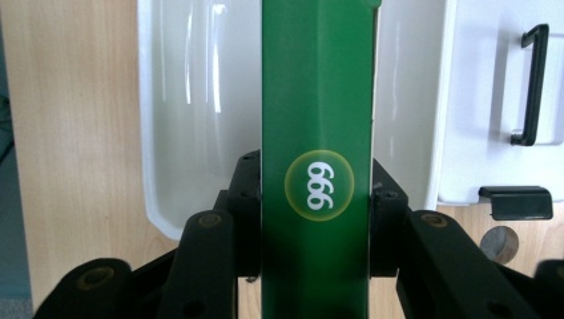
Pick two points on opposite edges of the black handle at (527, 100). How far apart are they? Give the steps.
Actual size ~ 10.3 cm
Endpoints: (523, 145), (536, 25)
Apparent size = sqrt((536 - 523)**2 + (145 - 25)**2) = 121 px
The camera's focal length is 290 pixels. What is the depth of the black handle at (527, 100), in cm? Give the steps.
Depth = focal length * actual size / apparent size = 290 * 10.3 / 121 = 24.7 cm
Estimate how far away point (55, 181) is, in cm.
28.3
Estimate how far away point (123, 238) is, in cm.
29.6
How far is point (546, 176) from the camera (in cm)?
29.5
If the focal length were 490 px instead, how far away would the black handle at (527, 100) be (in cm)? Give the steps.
Depth = focal length * actual size / apparent size = 490 * 10.3 / 121 = 41.7 cm
